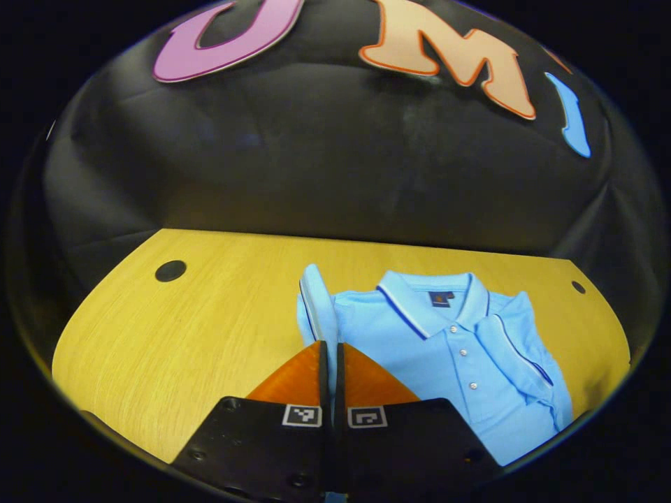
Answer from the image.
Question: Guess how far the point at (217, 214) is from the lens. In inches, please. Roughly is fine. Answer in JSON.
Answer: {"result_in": 13}

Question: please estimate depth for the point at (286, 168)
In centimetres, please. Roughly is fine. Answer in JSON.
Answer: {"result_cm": 28}

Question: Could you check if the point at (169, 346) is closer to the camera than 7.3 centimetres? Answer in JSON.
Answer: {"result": false}

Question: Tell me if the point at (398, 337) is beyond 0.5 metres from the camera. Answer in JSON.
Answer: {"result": false}

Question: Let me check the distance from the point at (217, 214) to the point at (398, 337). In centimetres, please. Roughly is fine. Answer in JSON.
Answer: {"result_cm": 33}

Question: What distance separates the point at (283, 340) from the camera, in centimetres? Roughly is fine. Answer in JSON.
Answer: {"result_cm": 19}

